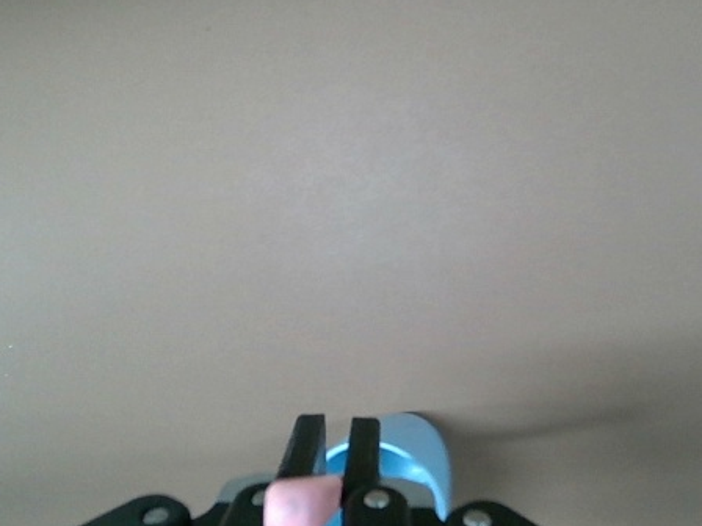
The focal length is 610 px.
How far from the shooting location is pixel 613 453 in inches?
15.23

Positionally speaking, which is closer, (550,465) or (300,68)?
(550,465)

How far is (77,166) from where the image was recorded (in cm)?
48.6

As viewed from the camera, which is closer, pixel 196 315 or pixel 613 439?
pixel 613 439

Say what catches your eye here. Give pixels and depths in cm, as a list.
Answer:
- pink chopstick (300, 507): 11.3 cm
- blue cup (400, 459): 32.9 cm

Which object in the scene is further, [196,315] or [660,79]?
[196,315]

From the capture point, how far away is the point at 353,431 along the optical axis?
0.152 m

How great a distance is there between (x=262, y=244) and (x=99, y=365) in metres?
0.165

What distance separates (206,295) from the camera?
0.459 meters

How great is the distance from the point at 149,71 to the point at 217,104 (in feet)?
0.210

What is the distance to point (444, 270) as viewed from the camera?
412 millimetres

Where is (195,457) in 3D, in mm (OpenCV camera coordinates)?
(-116, 145, 464)

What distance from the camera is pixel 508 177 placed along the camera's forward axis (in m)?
0.399

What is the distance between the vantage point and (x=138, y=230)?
0.473 m

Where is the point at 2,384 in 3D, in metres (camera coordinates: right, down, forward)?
(-0.283, 0.098, 0.509)

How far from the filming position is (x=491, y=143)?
15.79 inches

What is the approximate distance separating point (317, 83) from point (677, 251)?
0.268m

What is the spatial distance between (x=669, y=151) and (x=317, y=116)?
0.237m
